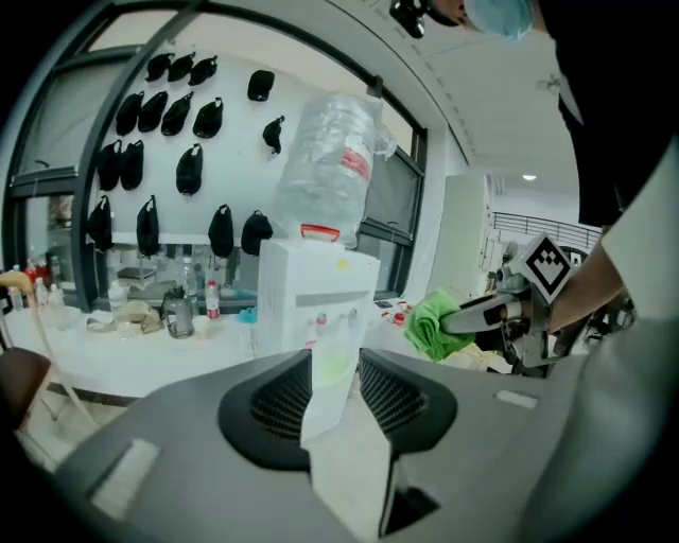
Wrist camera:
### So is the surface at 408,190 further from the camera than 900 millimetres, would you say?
yep

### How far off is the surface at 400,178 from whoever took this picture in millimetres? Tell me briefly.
I'd say 1402 millimetres.

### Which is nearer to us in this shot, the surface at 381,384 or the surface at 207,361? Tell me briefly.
Closer: the surface at 381,384

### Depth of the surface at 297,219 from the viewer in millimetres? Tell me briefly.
Roughly 399 millimetres.

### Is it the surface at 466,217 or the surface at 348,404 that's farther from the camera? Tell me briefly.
The surface at 466,217 is further.

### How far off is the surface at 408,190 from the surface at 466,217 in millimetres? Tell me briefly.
About 653 millimetres apart.

